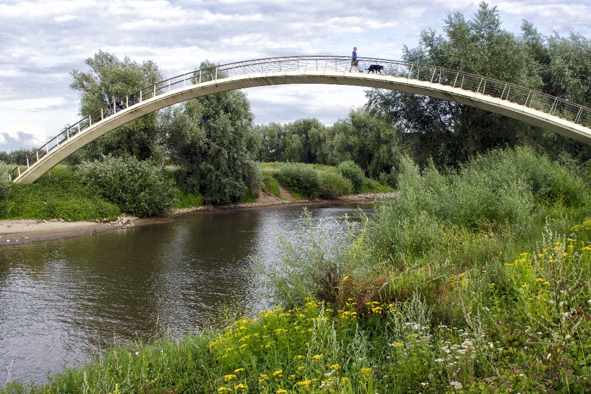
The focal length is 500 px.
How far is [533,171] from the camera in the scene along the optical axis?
712 inches

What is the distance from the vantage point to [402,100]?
2910cm

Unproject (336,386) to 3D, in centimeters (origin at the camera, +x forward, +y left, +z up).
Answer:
(476, -39, -179)

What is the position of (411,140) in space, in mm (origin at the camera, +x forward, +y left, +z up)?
(29083, -6779, 3287)

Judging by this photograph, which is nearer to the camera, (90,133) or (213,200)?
(90,133)

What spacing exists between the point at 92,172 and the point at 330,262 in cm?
2694

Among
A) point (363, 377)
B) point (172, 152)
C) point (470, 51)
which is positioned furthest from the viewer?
point (172, 152)

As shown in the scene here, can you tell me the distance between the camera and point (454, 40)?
2682cm

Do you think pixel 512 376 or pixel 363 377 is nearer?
pixel 512 376

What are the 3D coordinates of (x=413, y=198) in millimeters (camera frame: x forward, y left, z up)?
(14286, -3353, -43)

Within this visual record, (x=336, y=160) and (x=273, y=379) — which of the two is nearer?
(x=273, y=379)

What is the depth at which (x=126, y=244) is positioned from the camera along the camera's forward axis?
23.4 m

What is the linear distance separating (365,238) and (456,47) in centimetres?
1880

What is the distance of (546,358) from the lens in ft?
14.3

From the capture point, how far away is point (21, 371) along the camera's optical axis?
8.36 meters

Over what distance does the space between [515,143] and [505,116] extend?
201 cm

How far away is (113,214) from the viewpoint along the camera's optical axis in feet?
99.6

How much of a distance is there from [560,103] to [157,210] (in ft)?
85.0

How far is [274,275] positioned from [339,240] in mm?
1429

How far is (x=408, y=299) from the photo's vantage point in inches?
284

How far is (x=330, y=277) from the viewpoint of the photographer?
8.05 metres

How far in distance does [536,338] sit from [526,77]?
25549 mm

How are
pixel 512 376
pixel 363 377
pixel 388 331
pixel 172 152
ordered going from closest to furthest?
pixel 512 376 → pixel 363 377 → pixel 388 331 → pixel 172 152
